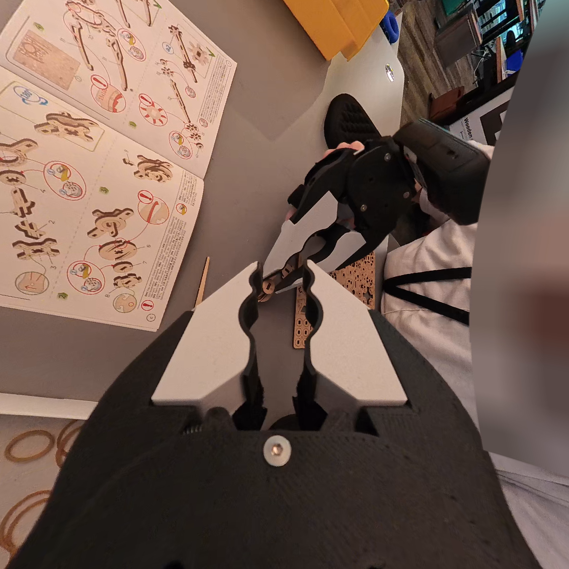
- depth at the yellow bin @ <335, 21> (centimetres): 33.2
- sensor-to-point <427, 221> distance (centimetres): 190.7
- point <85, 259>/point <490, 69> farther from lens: point <490, 69>
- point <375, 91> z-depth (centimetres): 48.1
